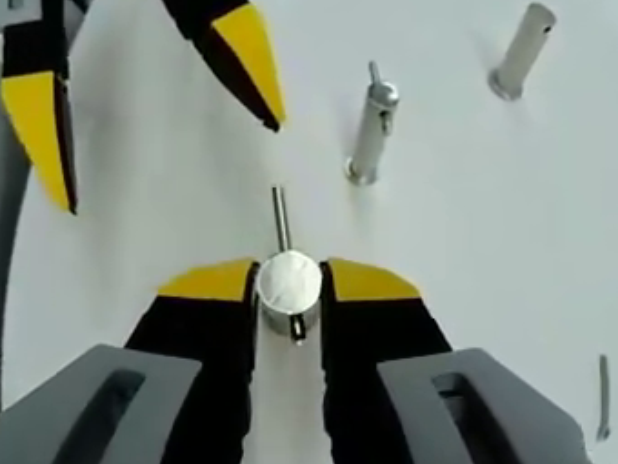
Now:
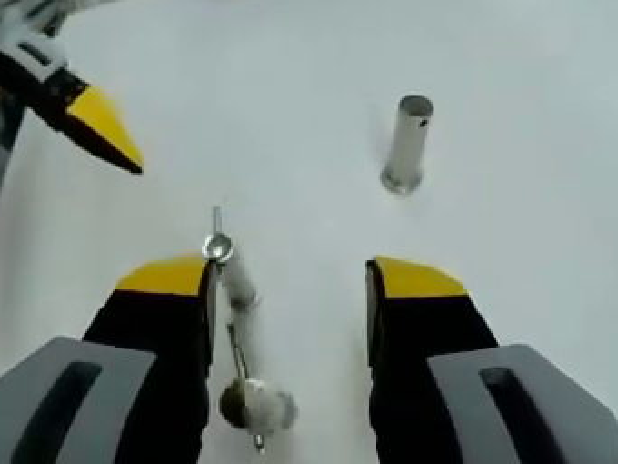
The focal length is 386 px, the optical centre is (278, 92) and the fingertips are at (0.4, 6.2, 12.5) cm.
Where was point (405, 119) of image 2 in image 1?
[530, 23]
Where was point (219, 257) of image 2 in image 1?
[388, 103]
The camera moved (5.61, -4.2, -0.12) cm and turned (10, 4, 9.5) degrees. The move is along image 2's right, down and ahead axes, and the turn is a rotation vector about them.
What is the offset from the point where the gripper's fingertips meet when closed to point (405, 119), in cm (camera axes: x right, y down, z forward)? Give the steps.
In image 1: (530, 23)
Lens distortion: too large to triangulate
Estimated depth ≈ 20.0 cm
Right of the camera ≈ 6.8 cm
Down from the camera ≈ 1.5 cm
From the fingertips = (right, down, depth) - fingertips = (6.8, 1.5, 20.0) - (0.4, 6.2, 12.5) = (6.4, -4.7, 7.5) cm
Is that point where the fingertips would close? no
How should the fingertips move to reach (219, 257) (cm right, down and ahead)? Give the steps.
In image 1: (388, 103)
Lens distortion: noticeable, but triangulation still works here
Without the rotation = (388, 103) rotated by (-10, -4, -9.5) degrees = (367, 154)
Parallax in x = 367 - 219 = 148 px
Pixels from centre = 367 - 278 = 89 px
Depth = (focal length × move right - pixels from centre × move ahead) / parallax = (386 × 5.61 - 89 × (-0.12)) / 148 = (2165.46 - (-10.68)) / 148 = 2176.14 / 148 = 14.7 cm
Right of the camera ≈ -2.5 cm
Down from the camera ≈ 6.8 cm
From the fingertips = (right, down, depth) - fingertips = (-2.5, 6.8, 14.7) - (0.4, 6.2, 12.5) = (-2.9, 0.6, 2.2) cm
Is that point where the fingertips would close? no
